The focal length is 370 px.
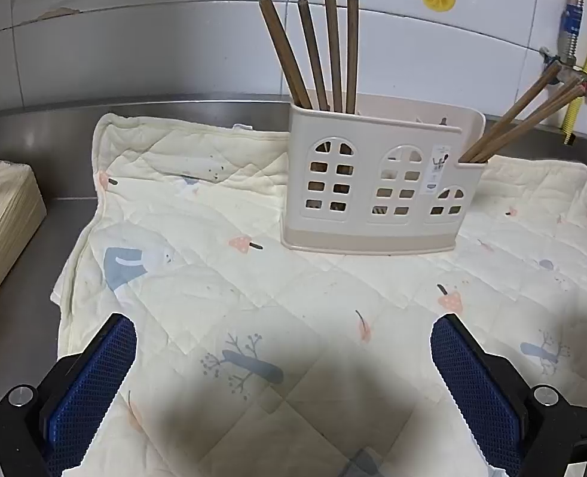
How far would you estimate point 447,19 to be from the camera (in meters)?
0.351

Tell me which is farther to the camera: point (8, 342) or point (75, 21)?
point (75, 21)

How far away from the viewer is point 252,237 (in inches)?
14.42

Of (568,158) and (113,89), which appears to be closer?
(113,89)

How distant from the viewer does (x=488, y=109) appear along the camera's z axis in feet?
1.416

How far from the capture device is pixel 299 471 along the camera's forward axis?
195 mm

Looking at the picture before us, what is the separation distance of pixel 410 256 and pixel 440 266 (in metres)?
0.033

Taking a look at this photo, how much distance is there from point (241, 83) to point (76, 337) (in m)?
0.307

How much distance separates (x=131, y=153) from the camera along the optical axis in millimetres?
365

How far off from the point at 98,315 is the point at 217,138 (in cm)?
21.1

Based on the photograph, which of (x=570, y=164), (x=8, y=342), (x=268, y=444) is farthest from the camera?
(x=570, y=164)

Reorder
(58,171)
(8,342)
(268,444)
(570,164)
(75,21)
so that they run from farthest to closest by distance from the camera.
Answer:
(570,164), (58,171), (75,21), (8,342), (268,444)

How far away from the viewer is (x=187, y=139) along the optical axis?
360mm

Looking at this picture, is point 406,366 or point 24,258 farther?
point 24,258

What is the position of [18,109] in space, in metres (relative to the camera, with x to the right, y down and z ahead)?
(-0.342, -0.155, 0.342)

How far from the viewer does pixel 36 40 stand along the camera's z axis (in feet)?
0.995

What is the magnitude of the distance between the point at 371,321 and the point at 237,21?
12.77 inches

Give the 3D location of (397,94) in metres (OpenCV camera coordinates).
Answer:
(0.127, -0.173, 0.409)

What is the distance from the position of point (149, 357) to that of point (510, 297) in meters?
0.336

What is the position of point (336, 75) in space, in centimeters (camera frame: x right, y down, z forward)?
(3.2, -11.9, 25.0)

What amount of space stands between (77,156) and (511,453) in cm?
45.9

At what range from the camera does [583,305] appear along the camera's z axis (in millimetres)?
313

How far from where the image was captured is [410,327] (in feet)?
0.966
